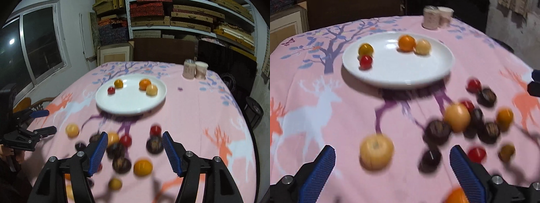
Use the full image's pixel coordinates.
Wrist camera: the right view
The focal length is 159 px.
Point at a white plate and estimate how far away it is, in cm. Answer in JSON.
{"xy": [407, 75], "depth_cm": 33.2}
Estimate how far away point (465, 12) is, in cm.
133.1
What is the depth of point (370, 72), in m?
0.336
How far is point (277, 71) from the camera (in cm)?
35.5
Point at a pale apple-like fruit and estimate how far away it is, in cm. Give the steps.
Location: (376, 152)
Opposite edges: (359, 152), (394, 152)
Size in the image = 394 − 359 = 35 px
Physical size ≈ 4.3 cm
Depth = focal length × physical size / size in the image = 159 × 4.3 / 35 = 19.5 cm
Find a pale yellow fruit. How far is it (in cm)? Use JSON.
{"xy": [422, 47], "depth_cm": 37.6}
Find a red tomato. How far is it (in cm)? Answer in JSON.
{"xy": [365, 61], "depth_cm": 32.8}
